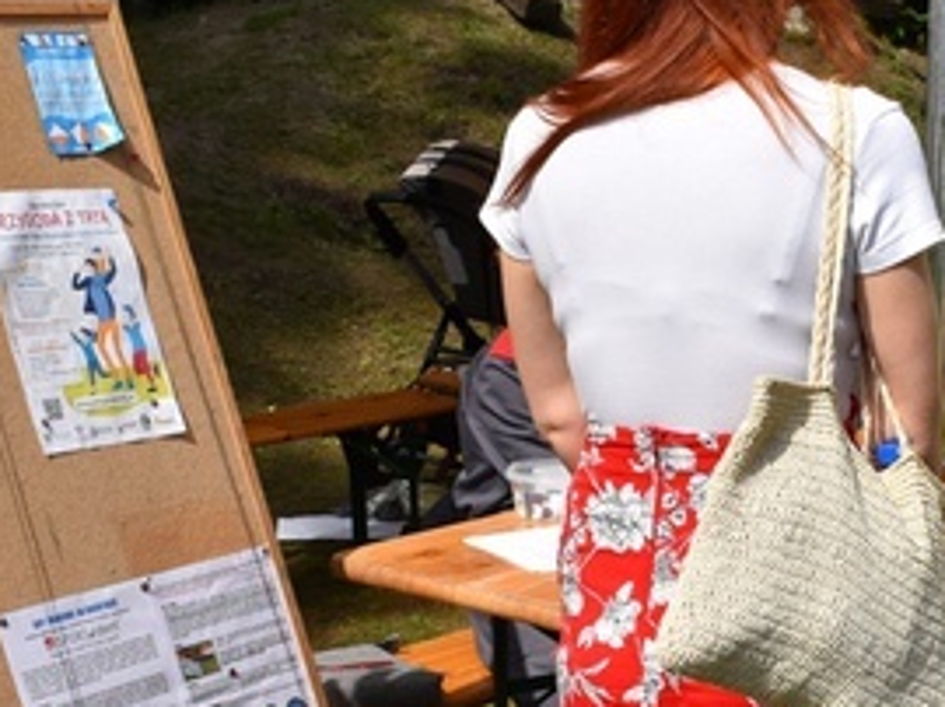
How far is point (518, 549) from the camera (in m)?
3.16
